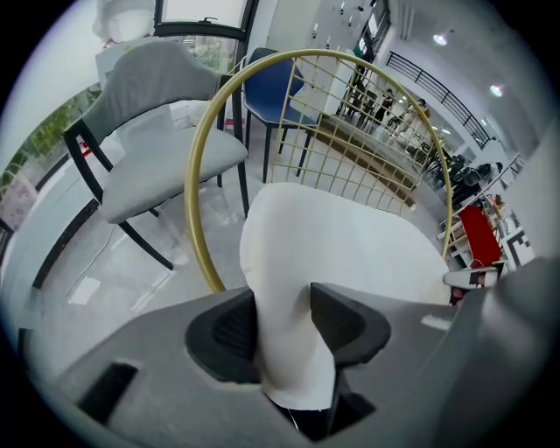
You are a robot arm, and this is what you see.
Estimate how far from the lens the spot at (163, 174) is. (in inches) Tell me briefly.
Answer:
The distance between the lens and the spot at (163, 174) is 9.0 in.
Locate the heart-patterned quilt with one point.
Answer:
No heart-patterned quilt in view, so I can't say.
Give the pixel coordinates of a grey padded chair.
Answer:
(166, 168)
